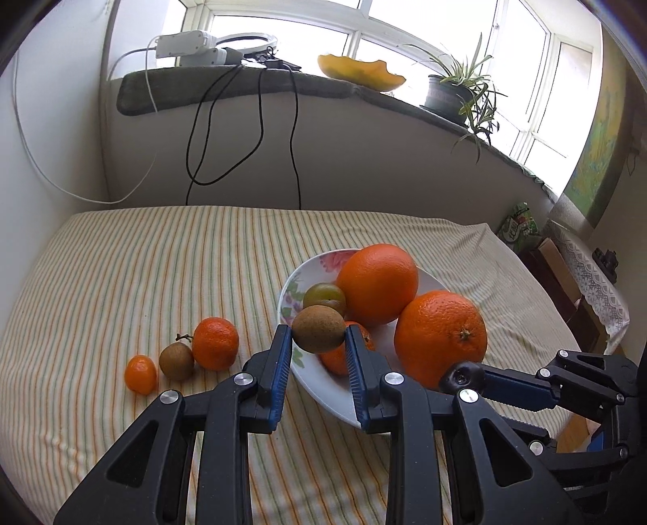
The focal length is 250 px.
> What's the distance from my viewpoint to the point at <421, 316>?
156 millimeters
> The point at <348, 457> is how far from the camera?
128 millimeters
> How far into the scene is the point at <419, 311>, counting from the camera?
159 millimeters
> Can you tell how far the point at <220, 283> is from the camera?
216 millimeters
> Work out how far the point at <294, 143> is from the camera's viewpoint.
405 millimeters
> What's the range from the camera to the point at <354, 135>?
424 millimeters
> how far away is the point at <285, 408> from the camera in this shot
147 millimeters
